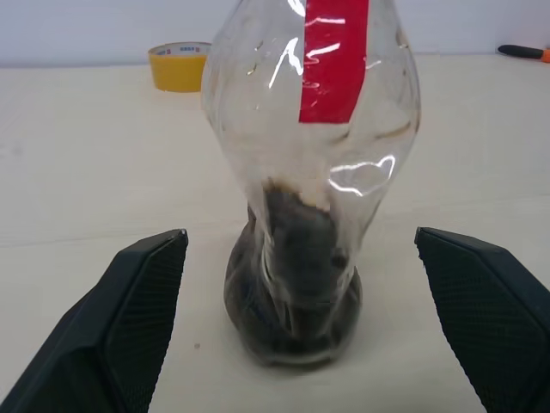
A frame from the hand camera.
In camera coordinates, point x=320, y=335 has a depth of 11.5 cm.
From the viewpoint of this photo, point x=163, y=73 is 39.0 cm away.
The depth of point x=504, y=305 is 6.5 cm.
Between point x=443, y=250 and point x=264, y=334, the one that comes first in depth is point x=443, y=250.
The depth of point x=239, y=282 is 12.3 cm.
The depth of point x=290, y=363 is 12.4 cm.
The Euclidean distance from point x=163, y=73 to point x=264, y=334 measures 36.1 cm.
